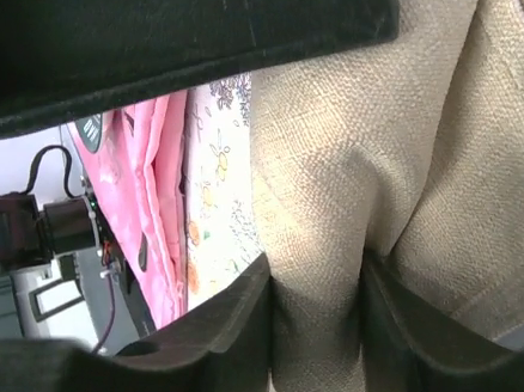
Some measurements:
the beige napkin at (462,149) sideways correction:
1.3 inches to the right.
